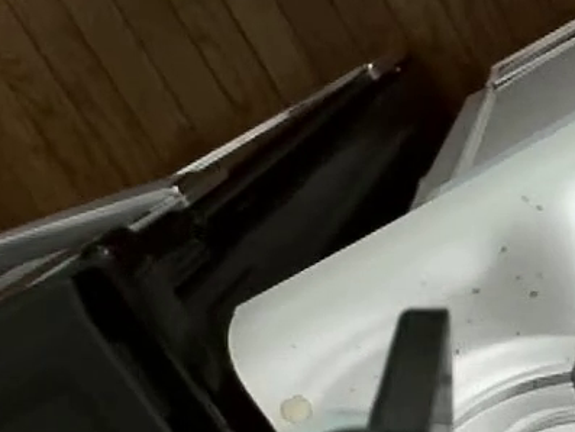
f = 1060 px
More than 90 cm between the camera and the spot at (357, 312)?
No

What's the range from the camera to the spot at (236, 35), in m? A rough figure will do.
The estimated depth of the spot at (236, 35) from the camera is 1.38 m.

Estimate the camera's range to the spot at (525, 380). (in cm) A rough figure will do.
In this image, the depth of the spot at (525, 380) is roughly 41 cm.

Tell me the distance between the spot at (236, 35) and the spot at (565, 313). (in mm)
The spot at (236, 35) and the spot at (565, 313) are 1035 mm apart.

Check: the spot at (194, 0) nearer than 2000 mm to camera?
Yes

